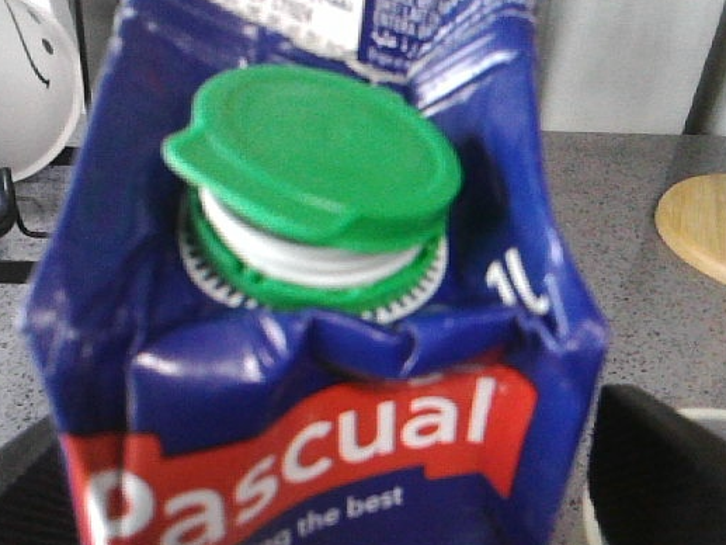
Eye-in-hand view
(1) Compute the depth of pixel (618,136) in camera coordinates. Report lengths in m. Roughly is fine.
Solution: 0.53m
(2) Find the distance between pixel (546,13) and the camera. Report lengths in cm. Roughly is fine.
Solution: 50cm
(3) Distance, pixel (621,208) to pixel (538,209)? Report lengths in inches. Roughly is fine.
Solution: 16in
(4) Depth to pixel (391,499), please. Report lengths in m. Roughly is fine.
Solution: 0.08m
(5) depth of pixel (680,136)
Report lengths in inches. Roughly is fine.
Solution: 21in
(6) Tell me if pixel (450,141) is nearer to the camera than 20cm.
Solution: Yes
